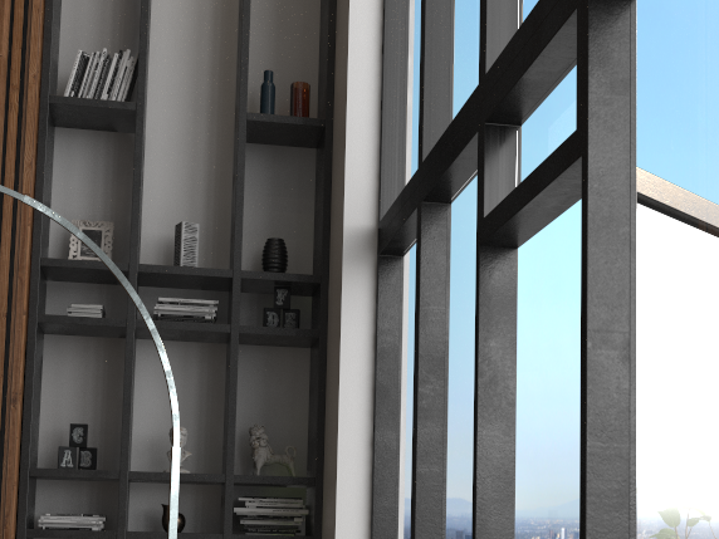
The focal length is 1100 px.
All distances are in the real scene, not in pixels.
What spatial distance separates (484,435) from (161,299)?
256 cm

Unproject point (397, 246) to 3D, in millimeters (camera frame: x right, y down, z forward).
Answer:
(174, -96, 5062)

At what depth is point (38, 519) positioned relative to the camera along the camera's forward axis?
5.41 m

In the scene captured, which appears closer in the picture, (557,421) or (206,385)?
(206,385)

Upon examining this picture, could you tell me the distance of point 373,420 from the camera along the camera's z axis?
5.04 m

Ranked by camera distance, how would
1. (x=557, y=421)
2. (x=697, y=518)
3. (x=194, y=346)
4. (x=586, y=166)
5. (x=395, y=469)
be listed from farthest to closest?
(x=557, y=421), (x=194, y=346), (x=395, y=469), (x=586, y=166), (x=697, y=518)

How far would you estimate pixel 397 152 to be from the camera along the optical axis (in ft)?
17.5

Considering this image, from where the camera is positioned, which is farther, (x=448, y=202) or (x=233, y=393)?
(x=233, y=393)

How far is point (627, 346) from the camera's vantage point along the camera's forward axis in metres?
2.57

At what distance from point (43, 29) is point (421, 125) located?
230cm

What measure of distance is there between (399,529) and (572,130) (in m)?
2.37

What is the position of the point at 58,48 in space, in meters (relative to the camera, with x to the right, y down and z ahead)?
(-1.57, -1.14, 5.95)

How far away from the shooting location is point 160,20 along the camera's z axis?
6125mm

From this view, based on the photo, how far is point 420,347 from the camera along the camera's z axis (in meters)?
4.26

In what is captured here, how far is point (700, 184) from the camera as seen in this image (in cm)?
230

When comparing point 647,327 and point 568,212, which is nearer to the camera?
point 647,327

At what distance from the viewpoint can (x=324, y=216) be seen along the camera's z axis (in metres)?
5.69

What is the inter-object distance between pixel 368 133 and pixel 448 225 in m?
1.15

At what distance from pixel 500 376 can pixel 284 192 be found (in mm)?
2833

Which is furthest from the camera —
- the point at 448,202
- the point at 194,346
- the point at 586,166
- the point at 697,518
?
the point at 194,346

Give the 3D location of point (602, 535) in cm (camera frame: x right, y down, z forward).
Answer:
(55, 60, 245)

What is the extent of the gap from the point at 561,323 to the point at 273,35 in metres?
19.9

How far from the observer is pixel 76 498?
215 inches
